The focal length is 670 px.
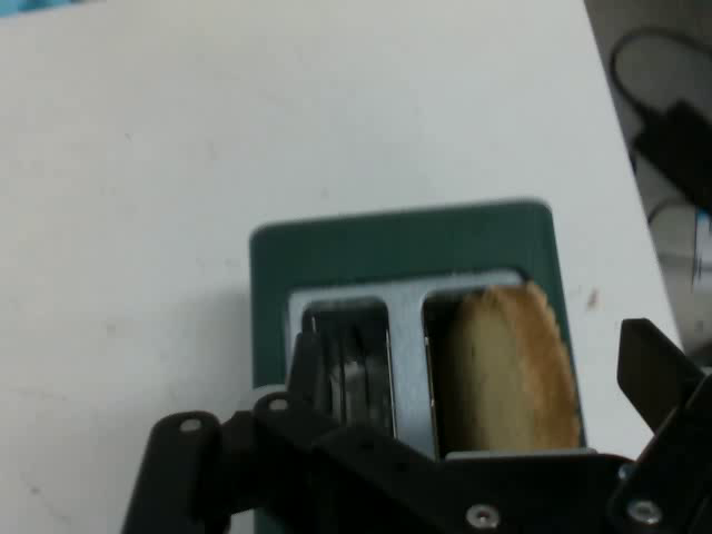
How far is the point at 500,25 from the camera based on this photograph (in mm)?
507

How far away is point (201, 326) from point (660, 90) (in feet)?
3.204

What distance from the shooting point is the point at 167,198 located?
19.13 inches

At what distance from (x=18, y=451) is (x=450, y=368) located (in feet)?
0.988

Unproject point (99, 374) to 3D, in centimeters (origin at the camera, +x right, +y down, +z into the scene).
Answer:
(-17.0, 7.2, 44.8)

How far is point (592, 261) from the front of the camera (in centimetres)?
44.1

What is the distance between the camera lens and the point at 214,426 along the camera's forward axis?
5.12 inches

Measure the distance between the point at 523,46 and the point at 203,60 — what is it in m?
0.242

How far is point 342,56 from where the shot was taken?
1.678 feet

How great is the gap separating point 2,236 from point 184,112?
0.157 metres

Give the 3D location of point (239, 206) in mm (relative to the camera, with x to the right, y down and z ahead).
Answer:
(-83, -43, 479)

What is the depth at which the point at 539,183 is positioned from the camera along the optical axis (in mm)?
463

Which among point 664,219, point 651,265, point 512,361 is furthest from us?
point 664,219

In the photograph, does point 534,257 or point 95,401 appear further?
point 95,401

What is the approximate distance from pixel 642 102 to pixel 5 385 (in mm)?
1043

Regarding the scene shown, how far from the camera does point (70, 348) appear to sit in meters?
0.456

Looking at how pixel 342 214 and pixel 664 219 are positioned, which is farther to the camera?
pixel 664 219

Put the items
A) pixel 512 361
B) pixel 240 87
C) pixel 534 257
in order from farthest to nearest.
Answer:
pixel 240 87, pixel 534 257, pixel 512 361

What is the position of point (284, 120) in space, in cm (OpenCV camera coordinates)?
(-5.4, -10.8, 49.8)

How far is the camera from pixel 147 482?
111 millimetres

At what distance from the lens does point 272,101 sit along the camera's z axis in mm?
504

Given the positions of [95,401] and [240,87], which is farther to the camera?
[240,87]

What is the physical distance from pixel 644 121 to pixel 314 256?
99.3 centimetres
